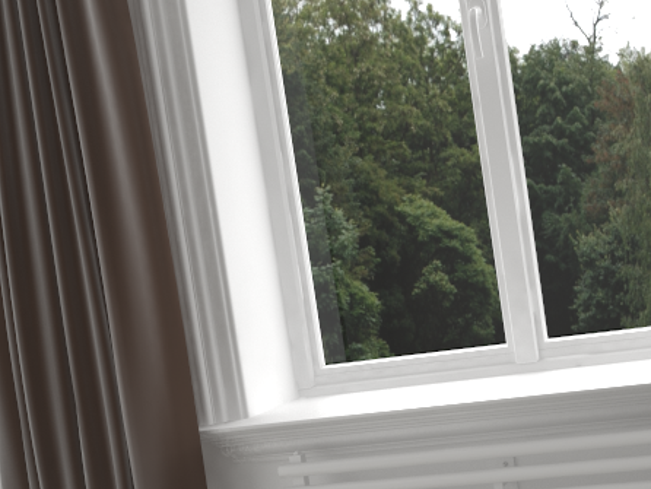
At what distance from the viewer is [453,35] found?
2.92m

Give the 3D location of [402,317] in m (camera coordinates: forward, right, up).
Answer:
(2.98, 0.18, -0.17)

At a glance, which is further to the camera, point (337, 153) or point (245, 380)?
point (337, 153)

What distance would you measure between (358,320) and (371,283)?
0.30 feet

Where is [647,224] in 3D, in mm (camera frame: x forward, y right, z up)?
(2782, 699, 45)

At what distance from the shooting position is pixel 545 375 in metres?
2.72

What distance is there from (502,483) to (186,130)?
1.00 m

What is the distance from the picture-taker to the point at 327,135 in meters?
3.03

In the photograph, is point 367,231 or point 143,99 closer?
point 143,99

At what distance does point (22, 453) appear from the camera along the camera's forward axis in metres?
2.81

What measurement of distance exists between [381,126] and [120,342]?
788mm

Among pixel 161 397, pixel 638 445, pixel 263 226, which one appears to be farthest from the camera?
pixel 263 226

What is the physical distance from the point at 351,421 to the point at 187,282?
471 mm

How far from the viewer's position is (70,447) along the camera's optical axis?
2.74 meters

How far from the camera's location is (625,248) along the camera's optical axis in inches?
110

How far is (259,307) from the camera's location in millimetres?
2907

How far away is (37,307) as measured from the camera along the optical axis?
2.75 m

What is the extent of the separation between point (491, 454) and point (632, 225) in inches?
26.3

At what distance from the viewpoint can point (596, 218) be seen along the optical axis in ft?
9.25

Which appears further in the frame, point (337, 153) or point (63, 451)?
point (337, 153)

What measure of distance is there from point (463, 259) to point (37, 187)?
94cm

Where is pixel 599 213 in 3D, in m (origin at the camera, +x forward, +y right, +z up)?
(2.82, 0.60, 0.07)

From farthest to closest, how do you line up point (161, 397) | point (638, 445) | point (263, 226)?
point (263, 226), point (161, 397), point (638, 445)
